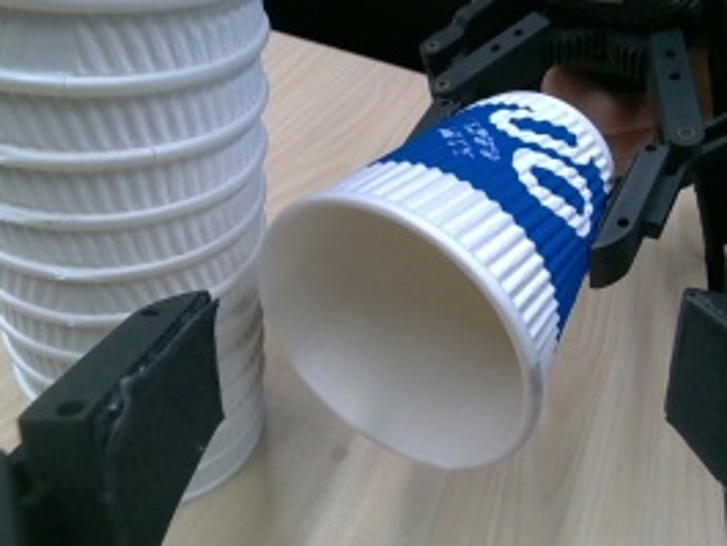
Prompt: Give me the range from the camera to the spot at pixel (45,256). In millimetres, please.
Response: 136 mm

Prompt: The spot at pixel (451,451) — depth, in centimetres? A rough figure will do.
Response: 14 cm

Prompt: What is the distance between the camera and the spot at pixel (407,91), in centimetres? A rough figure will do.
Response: 52 cm

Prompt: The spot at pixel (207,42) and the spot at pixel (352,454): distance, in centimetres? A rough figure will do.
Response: 16 cm

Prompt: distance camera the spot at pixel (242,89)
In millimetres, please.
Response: 137 mm

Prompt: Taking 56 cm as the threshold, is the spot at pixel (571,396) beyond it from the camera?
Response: no

